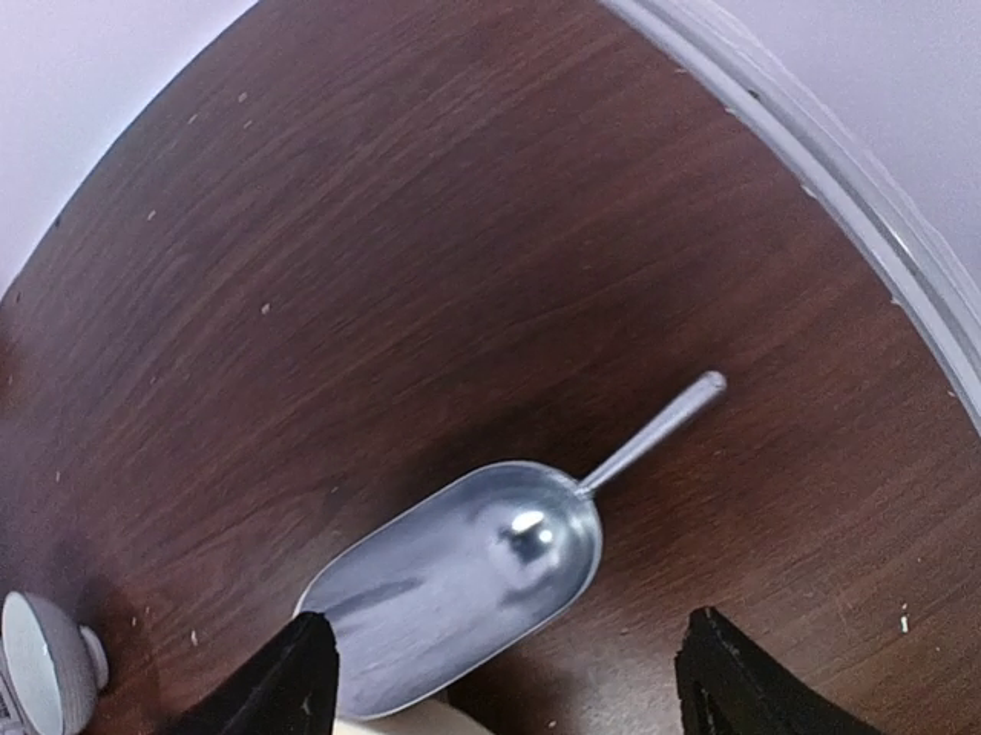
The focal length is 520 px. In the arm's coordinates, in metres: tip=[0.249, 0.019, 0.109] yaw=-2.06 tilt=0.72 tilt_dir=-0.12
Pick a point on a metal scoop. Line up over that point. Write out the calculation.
Metal scoop: at (479, 565)
Going straight down, the gripper lands at: (569, 586)
Gap right in the picture ~ -0.027 m
Gap up in the picture ~ 0.007 m
Picture right, in the arm's axes = (cos(yaw), sin(yaw)) = (cos(-2.06), sin(-2.06)) = (-0.470, -0.883)
Picture up, in the arm's axes = (-sin(yaw), cos(yaw)) = (0.883, -0.470)
Move = gap right * picture right + gap up * picture up = -0.027 * (-0.470, -0.883) + 0.007 * (0.883, -0.470) = (0.019, 0.021) m
Goal = tip + move = (0.249, 0.019) + (0.019, 0.021) = (0.268, 0.040) m
Length of the move = sqrt(0.019**2 + 0.021**2) = 0.028 m
Already lined up (within 0.02 m)? 0.028 >= 0.02, so no
